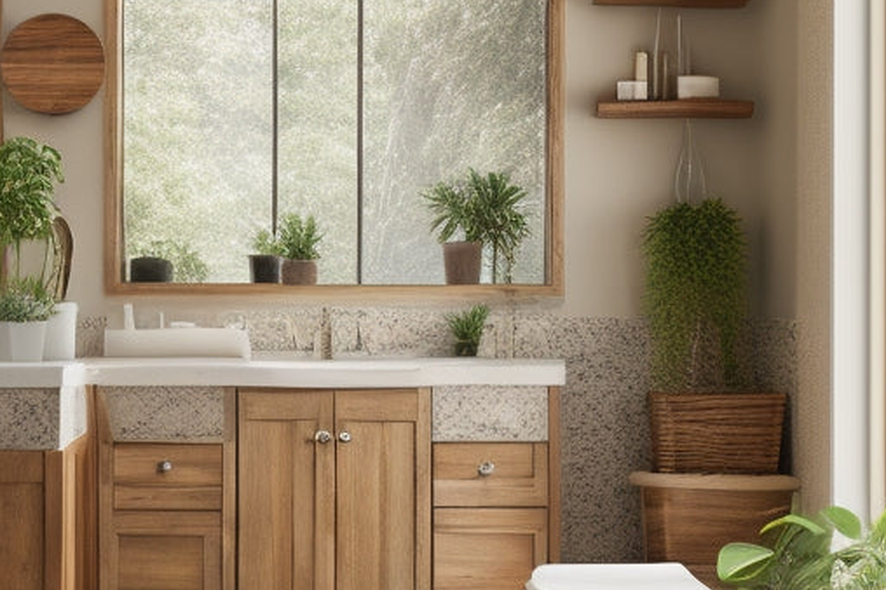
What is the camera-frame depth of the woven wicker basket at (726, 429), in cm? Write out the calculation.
Opposite edges: (650, 433), (784, 434)
Actual size across the view: about 36.3 cm
Apparent size = sqrt((784 - 650)^2 + (434 - 433)^2) = 134 px
Focal length: about 1350 px
Depth = focal length * actual size / apparent size = 1350 * 36.3 / 134 = 365.7 cm
